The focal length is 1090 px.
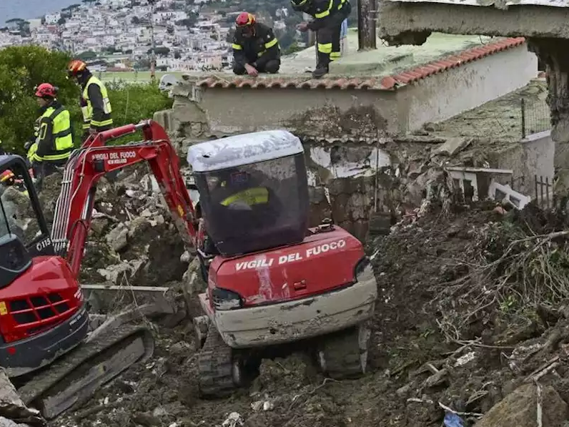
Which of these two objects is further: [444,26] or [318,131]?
[318,131]

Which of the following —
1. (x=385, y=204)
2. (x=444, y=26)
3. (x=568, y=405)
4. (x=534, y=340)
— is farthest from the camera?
(x=385, y=204)

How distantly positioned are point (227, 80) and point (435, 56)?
3459mm

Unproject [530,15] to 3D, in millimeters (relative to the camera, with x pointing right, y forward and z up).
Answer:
(2275, 10111, 1835)

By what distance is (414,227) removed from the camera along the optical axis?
1316 centimetres

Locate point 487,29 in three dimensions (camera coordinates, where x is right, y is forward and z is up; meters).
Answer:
(1.94, 10.44, 1.76)

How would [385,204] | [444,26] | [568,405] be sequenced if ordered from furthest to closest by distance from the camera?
[385,204] → [444,26] → [568,405]

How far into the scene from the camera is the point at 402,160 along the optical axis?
14956 millimetres

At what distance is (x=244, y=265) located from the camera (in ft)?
32.1

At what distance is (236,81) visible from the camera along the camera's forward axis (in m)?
15.7

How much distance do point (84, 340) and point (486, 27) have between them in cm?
496

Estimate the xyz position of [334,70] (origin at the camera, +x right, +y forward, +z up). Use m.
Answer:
(0.74, 16.04, 2.11)

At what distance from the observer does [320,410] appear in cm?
919

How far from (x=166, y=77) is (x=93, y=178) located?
15.0 metres

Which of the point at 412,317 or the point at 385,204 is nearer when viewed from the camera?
the point at 412,317

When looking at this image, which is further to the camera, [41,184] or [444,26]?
[41,184]

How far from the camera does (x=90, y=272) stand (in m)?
14.1

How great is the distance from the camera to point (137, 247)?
14.8 metres

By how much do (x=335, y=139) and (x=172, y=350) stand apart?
4835mm

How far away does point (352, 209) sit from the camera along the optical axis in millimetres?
15403

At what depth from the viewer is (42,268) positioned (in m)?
10.2

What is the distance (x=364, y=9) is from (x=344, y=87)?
4146 millimetres

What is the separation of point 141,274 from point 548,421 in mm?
7516
